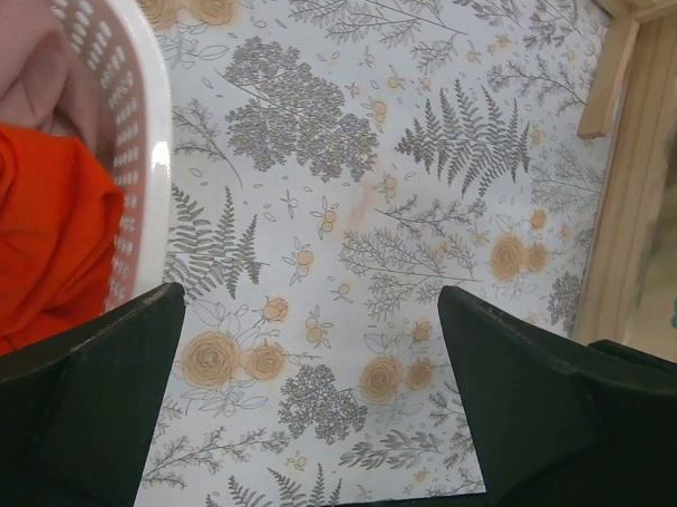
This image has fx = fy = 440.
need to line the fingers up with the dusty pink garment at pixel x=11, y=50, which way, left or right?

Left.

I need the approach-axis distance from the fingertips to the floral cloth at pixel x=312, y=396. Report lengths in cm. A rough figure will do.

The floral cloth at pixel x=312, y=396 is 4 cm ahead.

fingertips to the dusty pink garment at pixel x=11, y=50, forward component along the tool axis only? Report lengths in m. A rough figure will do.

Roughly 0.09 m ahead of the tips.

